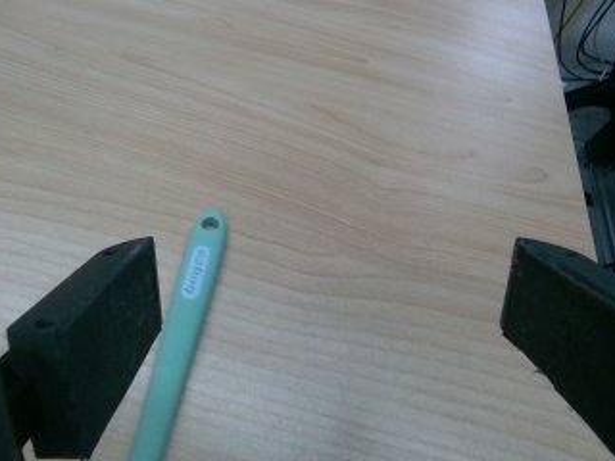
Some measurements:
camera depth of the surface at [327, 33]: 11.3 in
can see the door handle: no
